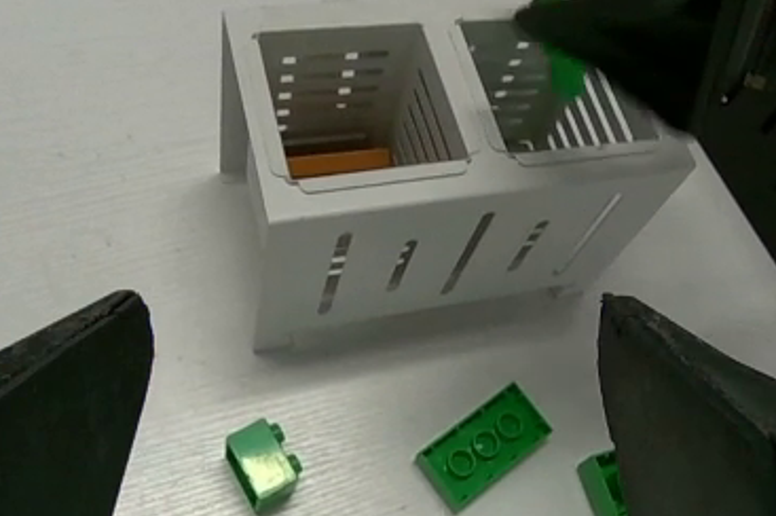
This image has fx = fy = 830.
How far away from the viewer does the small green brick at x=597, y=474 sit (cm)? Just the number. 40.0
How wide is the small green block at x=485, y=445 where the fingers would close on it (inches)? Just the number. 1.2
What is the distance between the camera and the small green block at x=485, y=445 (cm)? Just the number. 40.8
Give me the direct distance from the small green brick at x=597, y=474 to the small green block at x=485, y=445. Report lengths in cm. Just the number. 5.5
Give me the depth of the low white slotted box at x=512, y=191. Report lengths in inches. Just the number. 13.3
